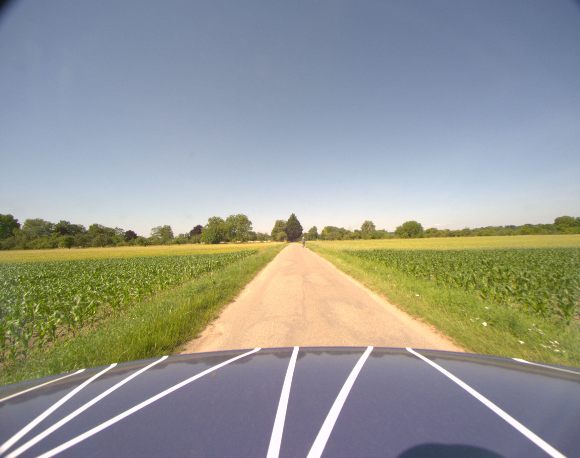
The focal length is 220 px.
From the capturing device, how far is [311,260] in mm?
15389

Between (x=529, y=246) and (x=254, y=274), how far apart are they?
3730 centimetres

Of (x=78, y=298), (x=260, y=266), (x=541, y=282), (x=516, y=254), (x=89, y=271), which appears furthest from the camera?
(x=516, y=254)

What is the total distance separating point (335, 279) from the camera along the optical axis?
840 cm

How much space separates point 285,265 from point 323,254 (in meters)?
6.15

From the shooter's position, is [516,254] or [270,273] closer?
[270,273]

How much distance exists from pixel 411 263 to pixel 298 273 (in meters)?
7.09

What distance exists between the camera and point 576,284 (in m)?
6.55

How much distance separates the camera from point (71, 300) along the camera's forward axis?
20.9 ft

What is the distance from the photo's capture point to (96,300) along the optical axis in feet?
18.2

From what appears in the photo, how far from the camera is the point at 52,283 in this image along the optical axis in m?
10.8

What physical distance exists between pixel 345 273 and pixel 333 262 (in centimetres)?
428

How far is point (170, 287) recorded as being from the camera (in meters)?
7.27

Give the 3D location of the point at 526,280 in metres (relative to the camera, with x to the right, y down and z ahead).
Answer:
(8.43, 1.84, 7.43)

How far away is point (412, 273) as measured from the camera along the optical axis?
8426mm

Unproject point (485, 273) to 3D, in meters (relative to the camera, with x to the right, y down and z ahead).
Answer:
(8.52, 1.94, 9.15)

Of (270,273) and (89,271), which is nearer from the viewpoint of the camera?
(270,273)

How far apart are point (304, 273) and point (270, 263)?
5283 mm

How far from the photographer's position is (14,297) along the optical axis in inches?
279

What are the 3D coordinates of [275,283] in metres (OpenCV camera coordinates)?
(-0.52, 1.99, 7.92)

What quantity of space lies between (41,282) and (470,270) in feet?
68.0

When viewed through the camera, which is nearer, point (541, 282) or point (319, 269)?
point (541, 282)

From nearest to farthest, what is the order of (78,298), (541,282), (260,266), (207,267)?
(78,298) → (541,282) → (207,267) → (260,266)
